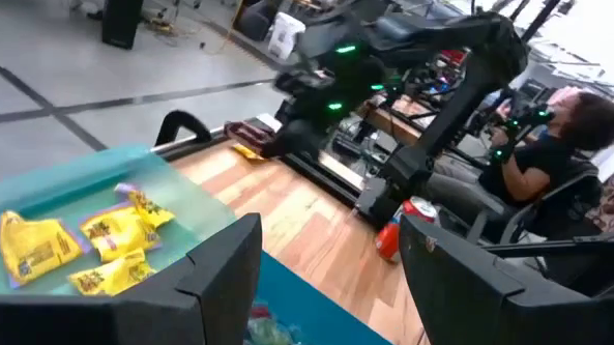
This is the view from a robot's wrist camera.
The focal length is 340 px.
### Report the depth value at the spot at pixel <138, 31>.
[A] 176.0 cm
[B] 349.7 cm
B

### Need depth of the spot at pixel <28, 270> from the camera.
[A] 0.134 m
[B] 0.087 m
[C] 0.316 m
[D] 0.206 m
C

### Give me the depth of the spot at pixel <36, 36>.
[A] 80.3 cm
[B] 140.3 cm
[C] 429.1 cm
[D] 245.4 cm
D

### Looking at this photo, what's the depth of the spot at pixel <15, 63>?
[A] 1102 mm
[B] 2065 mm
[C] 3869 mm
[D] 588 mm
B

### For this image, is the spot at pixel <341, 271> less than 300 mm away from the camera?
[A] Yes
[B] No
B

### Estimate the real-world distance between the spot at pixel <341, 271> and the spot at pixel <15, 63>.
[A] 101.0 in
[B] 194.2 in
A

